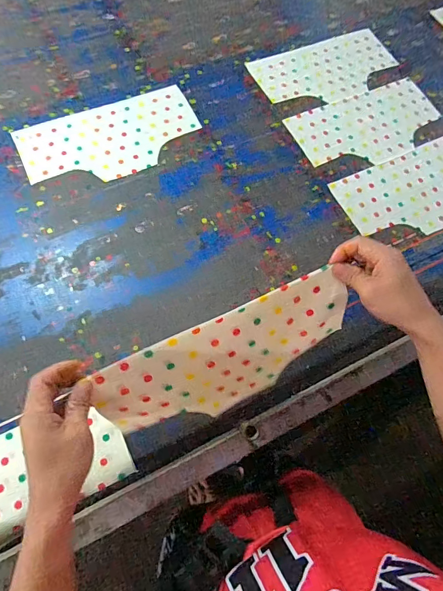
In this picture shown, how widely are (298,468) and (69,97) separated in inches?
32.70

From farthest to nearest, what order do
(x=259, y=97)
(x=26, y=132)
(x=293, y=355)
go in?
(x=259, y=97) > (x=26, y=132) > (x=293, y=355)

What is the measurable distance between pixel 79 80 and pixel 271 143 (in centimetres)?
40.0

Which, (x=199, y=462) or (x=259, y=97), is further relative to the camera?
(x=259, y=97)

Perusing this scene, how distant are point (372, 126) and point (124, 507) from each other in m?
0.796

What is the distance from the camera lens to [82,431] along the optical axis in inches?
13.78

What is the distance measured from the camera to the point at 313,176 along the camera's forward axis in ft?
2.235

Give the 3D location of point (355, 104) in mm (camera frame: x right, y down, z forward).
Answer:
(275, -393, 752)

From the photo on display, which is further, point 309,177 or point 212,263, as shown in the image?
point 309,177

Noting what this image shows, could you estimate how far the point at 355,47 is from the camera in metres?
0.818

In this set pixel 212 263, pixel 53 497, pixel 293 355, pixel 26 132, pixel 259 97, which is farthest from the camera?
pixel 259 97

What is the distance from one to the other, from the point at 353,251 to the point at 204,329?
7.74 inches

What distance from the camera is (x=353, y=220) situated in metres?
0.656

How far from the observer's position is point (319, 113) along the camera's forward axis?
2.416ft

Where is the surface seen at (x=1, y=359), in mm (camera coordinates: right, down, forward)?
(-313, 91, 518)

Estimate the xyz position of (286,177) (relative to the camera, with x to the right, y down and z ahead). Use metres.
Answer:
(0.120, -0.218, 0.675)

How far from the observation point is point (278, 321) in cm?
45.2

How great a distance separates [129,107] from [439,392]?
0.698 m

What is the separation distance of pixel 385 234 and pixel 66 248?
0.545 metres

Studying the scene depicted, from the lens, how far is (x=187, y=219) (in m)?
0.620

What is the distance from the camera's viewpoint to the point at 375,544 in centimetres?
39.8

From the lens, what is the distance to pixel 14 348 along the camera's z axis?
20.68 inches
